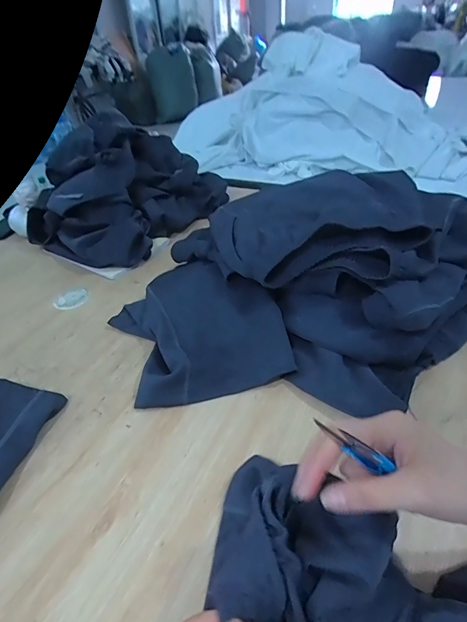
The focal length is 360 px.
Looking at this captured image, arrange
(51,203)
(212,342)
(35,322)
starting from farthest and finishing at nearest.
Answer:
1. (51,203)
2. (35,322)
3. (212,342)

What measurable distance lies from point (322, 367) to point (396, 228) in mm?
208

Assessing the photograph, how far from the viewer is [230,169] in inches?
48.35

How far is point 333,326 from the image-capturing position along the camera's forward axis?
0.490 meters

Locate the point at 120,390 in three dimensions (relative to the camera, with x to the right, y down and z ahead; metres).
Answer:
(-0.158, 0.111, 0.505)

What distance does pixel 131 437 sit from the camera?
1.458 ft

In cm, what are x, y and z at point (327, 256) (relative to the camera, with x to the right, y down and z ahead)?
(12.7, -7.4, 49.1)

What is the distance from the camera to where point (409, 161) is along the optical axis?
1076 millimetres

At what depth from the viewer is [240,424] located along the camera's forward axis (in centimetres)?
44.7

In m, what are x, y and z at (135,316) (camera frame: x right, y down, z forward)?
(-0.164, 0.009, 0.603)

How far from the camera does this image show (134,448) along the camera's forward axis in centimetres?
43.1

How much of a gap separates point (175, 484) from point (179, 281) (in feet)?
1.000

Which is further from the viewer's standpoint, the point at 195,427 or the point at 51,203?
the point at 51,203

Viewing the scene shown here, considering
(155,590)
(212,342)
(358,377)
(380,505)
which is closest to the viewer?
(380,505)

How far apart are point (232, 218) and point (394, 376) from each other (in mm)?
349

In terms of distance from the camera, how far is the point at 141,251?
77.0 centimetres

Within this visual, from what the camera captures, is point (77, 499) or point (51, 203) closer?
point (77, 499)

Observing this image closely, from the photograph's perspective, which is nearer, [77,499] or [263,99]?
[77,499]

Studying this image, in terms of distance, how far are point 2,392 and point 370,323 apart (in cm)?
49.2

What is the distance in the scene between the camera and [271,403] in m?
0.466

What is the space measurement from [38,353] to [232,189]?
668mm

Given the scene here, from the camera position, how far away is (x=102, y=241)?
72.9 centimetres

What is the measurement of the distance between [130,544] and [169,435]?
0.118m
